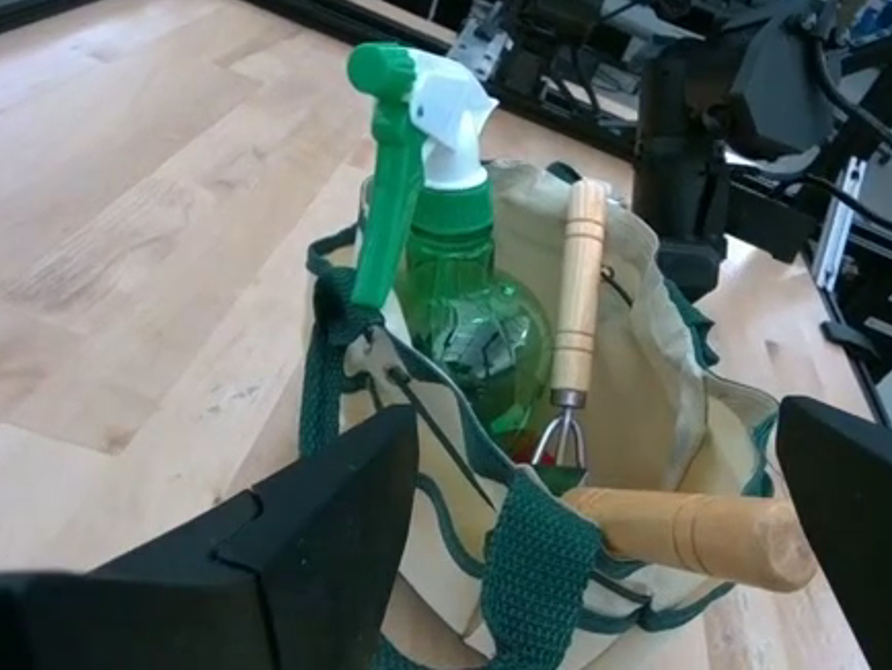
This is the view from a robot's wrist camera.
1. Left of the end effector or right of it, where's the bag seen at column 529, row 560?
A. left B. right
A
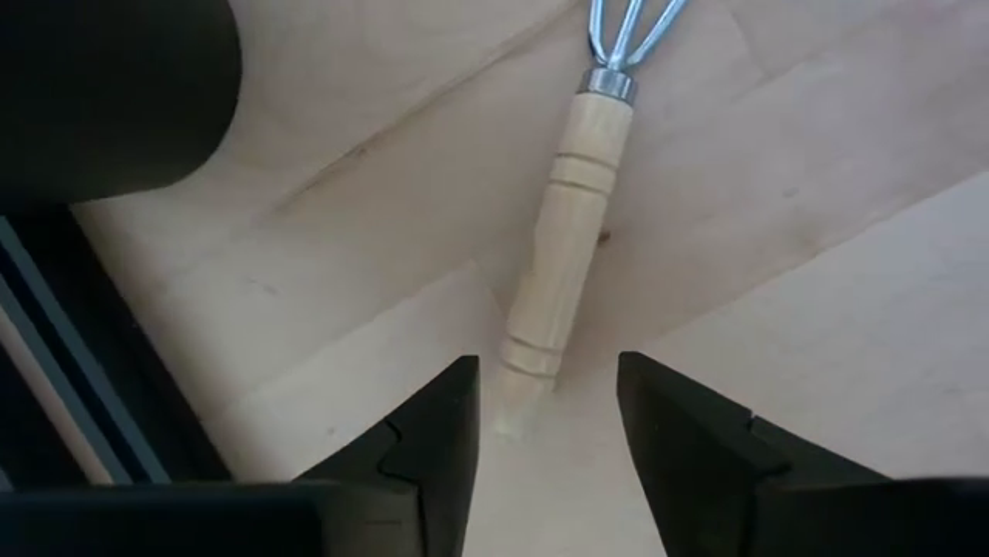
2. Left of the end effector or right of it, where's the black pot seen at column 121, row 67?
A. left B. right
A
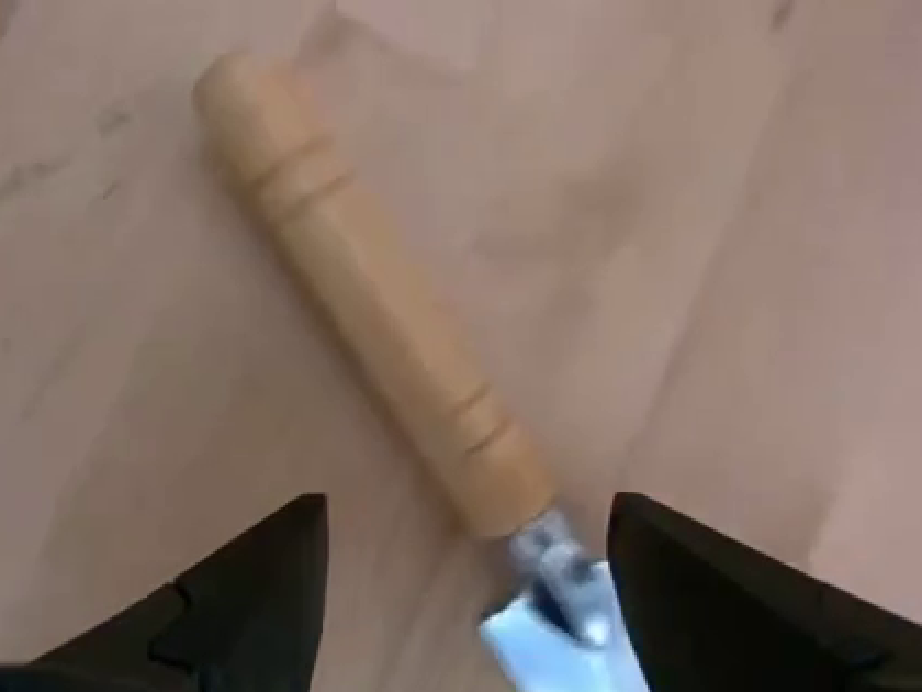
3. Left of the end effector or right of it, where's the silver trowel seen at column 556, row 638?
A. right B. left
A
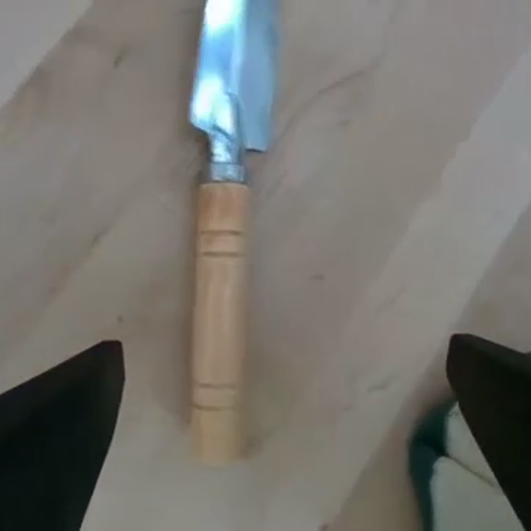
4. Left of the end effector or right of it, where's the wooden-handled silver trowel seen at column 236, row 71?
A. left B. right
A
